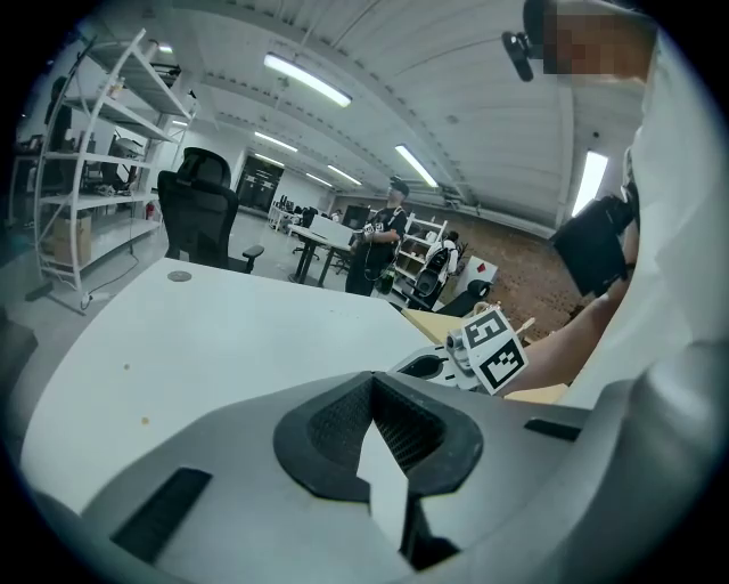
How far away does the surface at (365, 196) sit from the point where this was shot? Looking through the camera, the surface at (365, 196) is about 4.92 meters away.
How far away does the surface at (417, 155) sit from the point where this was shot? Looking through the camera, the surface at (417, 155) is about 2.79 meters away.
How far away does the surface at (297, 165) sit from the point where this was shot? Looking through the camera, the surface at (297, 165) is about 4.68 meters away.
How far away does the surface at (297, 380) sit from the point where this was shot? Looking through the camera, the surface at (297, 380) is about 0.23 meters away.
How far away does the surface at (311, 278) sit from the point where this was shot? Looking through the camera, the surface at (311, 278) is about 2.78 meters away.
